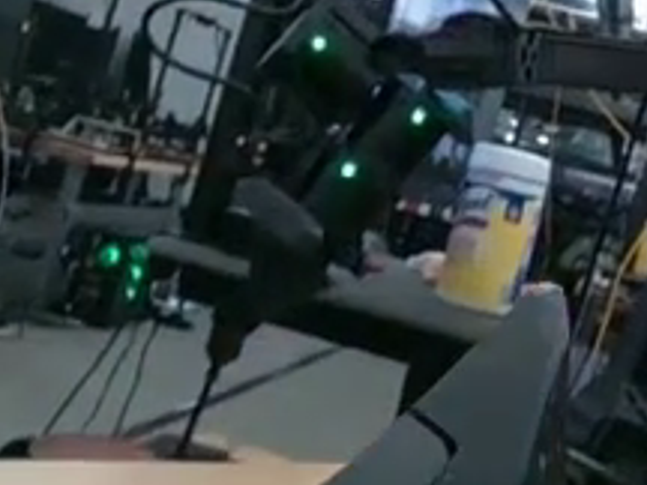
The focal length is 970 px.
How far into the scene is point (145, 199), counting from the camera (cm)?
About 450 cm.
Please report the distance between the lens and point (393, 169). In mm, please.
About 663 mm.
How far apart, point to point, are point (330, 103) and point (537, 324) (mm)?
About 564 mm.
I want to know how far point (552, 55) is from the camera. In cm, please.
About 67 cm.
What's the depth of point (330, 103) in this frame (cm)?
About 65 cm.
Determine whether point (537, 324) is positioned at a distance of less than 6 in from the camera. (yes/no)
Yes.
